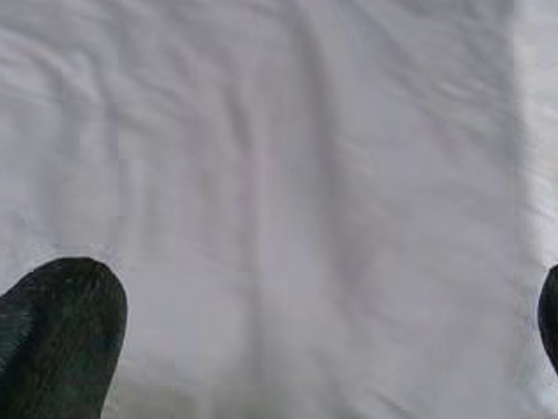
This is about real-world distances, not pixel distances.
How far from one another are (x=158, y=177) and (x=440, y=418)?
33.8 centimetres

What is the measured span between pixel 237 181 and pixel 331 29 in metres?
0.356

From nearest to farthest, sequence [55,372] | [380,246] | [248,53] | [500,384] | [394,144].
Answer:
[55,372], [500,384], [380,246], [394,144], [248,53]

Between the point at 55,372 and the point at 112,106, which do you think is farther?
the point at 112,106

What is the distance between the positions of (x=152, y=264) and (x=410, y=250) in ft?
0.667

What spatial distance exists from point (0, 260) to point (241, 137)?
0.254 metres

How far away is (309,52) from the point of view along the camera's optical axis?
2.851 ft

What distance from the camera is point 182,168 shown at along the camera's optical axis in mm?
675

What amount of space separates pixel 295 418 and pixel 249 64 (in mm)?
498

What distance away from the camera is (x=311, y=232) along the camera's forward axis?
56.6cm

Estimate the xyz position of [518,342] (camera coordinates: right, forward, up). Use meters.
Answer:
(0.167, 0.495, -0.093)

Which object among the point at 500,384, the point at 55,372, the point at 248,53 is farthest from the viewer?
the point at 248,53

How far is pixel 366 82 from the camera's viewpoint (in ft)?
2.614

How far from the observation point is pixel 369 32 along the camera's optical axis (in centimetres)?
90.4

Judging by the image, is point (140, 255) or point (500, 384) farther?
point (140, 255)

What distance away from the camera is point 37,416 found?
0.232 ft

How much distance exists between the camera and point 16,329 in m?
0.075

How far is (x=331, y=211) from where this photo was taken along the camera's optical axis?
58.3 cm

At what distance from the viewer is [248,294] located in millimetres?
526

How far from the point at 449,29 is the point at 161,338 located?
58.6cm

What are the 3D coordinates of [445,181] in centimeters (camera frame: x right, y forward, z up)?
(14.3, 61.7, 2.4)

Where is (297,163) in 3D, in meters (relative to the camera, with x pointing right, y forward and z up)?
(0.017, 0.646, 0.040)

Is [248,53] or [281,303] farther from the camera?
[248,53]
